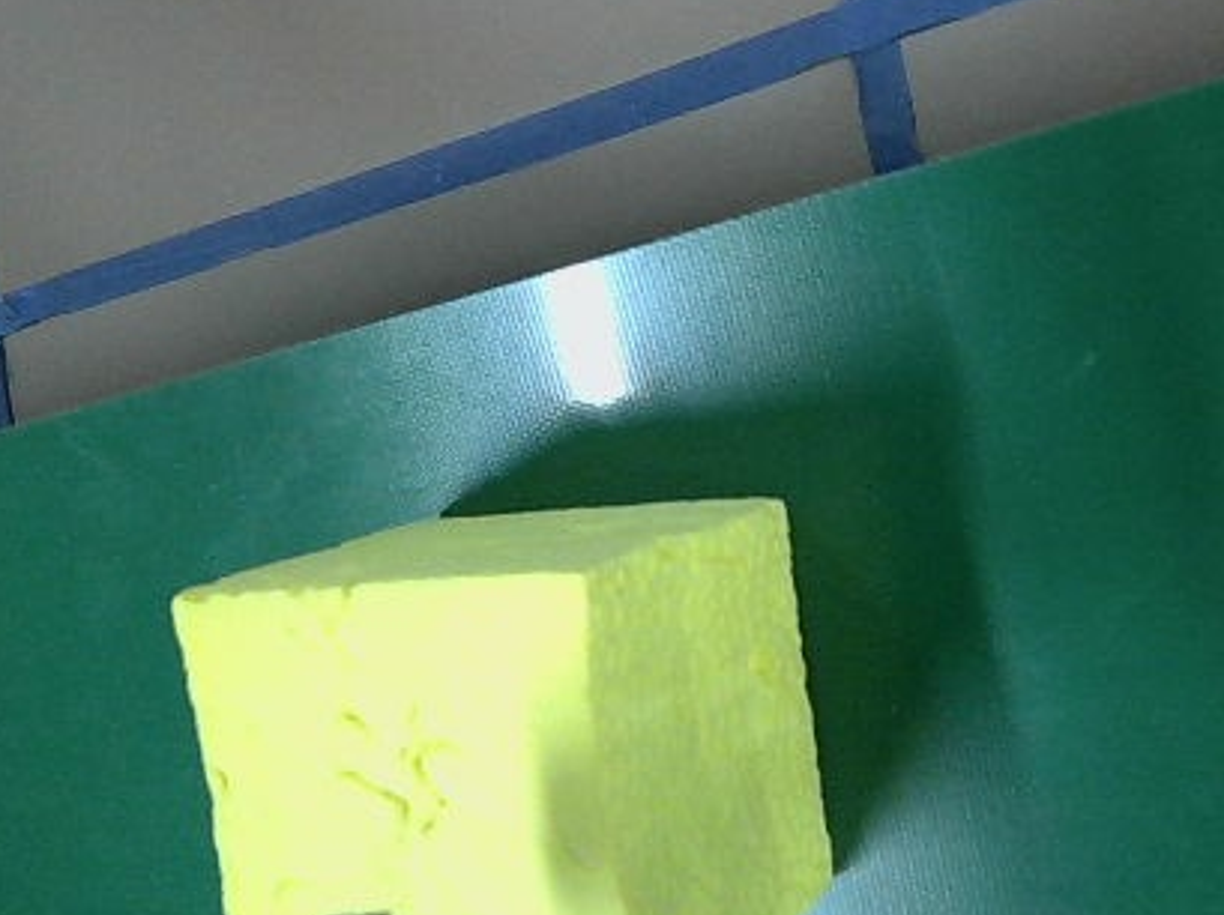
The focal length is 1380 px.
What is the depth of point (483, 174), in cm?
29.8
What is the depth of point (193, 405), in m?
0.246
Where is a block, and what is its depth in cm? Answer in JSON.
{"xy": [504, 811], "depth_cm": 16.0}
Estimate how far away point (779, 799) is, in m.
0.192
